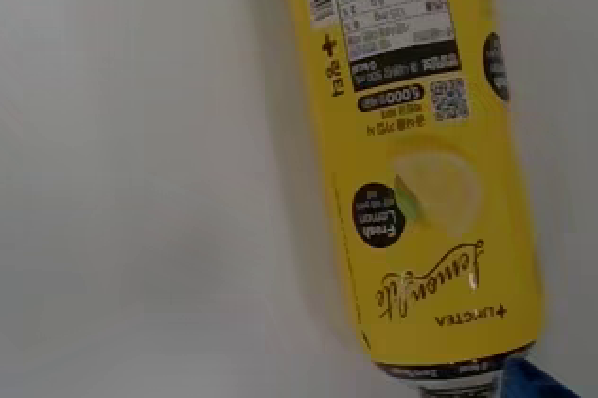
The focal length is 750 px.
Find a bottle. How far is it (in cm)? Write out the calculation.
Position in the image: (404, 65)
Endpoints: (325, 177), (509, 142)
Apparent span = √((509 − 325)² + (177 − 142)²) = 187 px
Real span ≈ 5.6 cm
Distance = focal length × real span ÷ apparent span = 750 × 5.6 ÷ 187 = 22.5 cm
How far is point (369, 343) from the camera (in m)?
0.233
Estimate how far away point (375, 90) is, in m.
0.218
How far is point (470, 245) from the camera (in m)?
0.213
